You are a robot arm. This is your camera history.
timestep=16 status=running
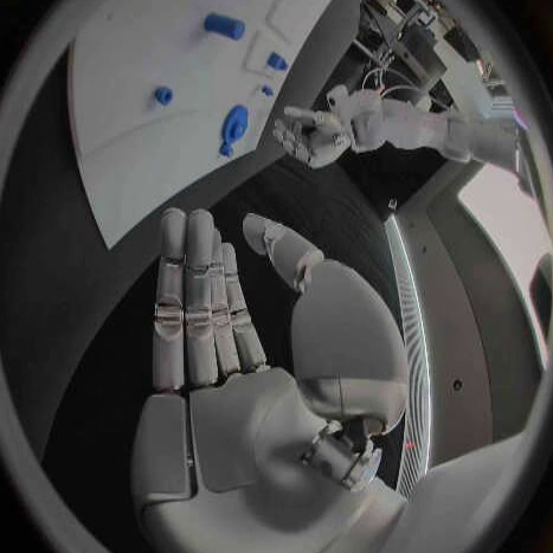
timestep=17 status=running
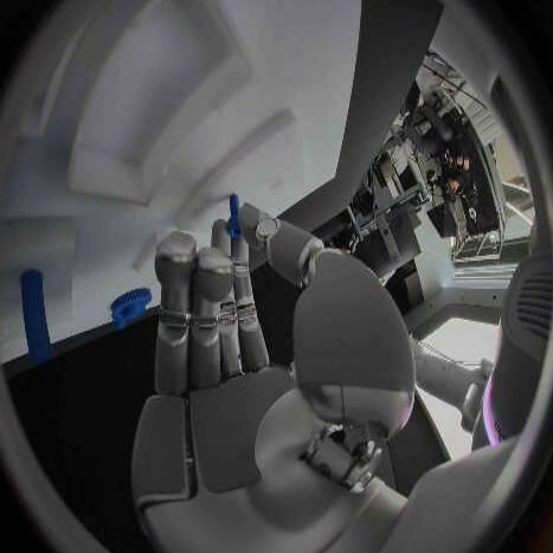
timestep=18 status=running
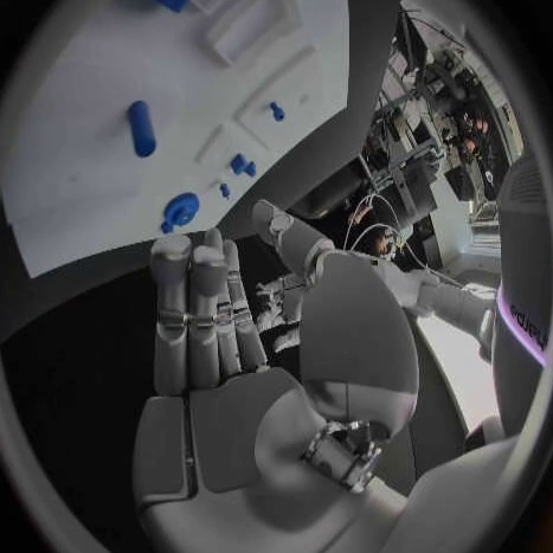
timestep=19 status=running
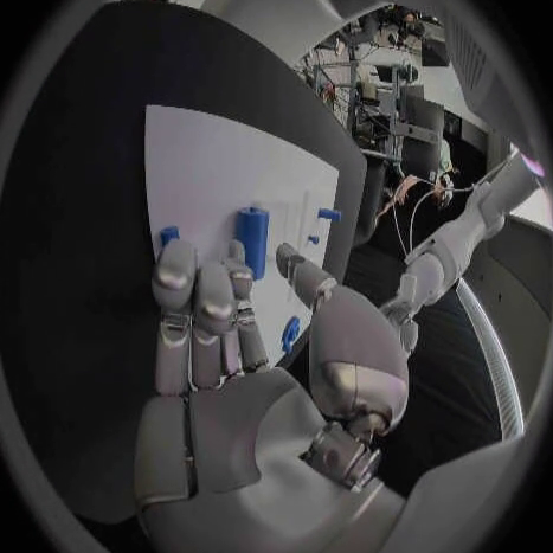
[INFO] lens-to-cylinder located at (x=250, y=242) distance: 146 millimetres
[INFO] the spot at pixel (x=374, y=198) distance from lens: 1232 millimetres
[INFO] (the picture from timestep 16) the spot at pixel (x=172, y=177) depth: 183 millimetres
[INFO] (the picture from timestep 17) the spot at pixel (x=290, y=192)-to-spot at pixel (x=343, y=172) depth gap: 32 millimetres
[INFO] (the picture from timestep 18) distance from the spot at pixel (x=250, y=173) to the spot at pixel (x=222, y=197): 84 millimetres
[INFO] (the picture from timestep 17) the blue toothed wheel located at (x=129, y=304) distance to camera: 153 millimetres
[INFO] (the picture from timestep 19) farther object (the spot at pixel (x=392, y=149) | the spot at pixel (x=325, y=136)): The spot at pixel (x=392, y=149)
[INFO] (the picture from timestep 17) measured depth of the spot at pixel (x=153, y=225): 96 millimetres
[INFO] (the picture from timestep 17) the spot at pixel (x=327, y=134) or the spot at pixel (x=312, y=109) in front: The spot at pixel (x=312, y=109)
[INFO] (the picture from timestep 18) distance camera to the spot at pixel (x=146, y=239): 222 millimetres
